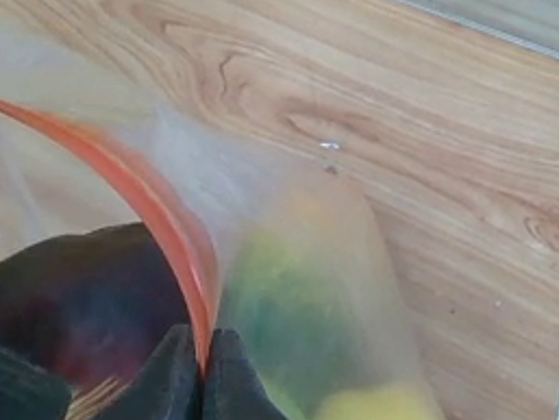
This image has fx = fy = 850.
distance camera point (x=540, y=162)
~40.4 centimetres.
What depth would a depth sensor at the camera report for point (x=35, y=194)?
~41.9 centimetres.
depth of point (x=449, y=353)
~37.7 centimetres.
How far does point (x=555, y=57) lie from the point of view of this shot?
~42.0 centimetres.
